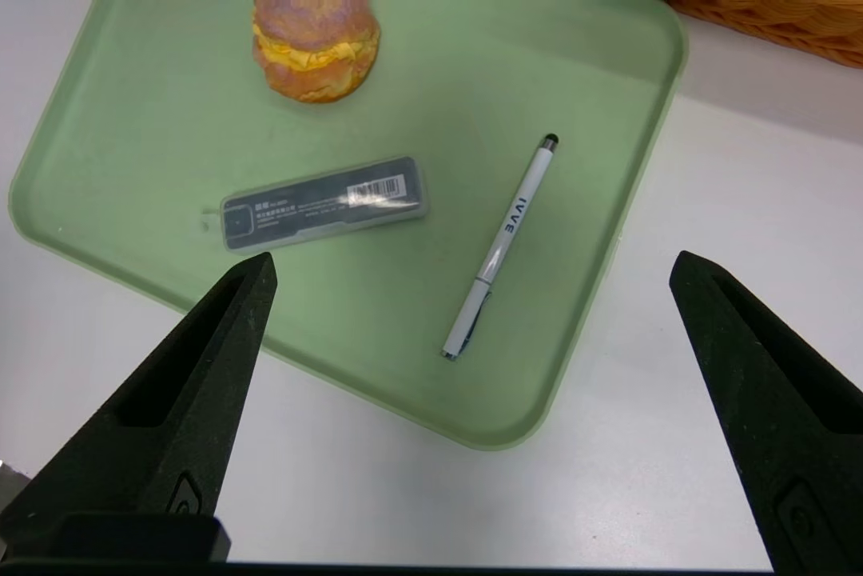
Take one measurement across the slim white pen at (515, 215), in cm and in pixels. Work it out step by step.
Real size ≈ 13.9 cm
Edges: (449, 358), (553, 135)
Apparent size = √((553 − 449)² + (358 − 135)²) = 246 px
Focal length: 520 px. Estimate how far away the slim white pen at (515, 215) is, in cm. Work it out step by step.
Distance from the camera = focal length × real size ÷ apparent size = 520 × 13.9 ÷ 246 = 29.4 cm
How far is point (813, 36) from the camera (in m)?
0.266
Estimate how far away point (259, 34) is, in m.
0.292
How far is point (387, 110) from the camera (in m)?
0.319
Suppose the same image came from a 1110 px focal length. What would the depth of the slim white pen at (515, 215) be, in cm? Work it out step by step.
Distance from the camera = focal length × real size ÷ apparent size = 1110 × 13.9 ÷ 246 = 62.7 cm
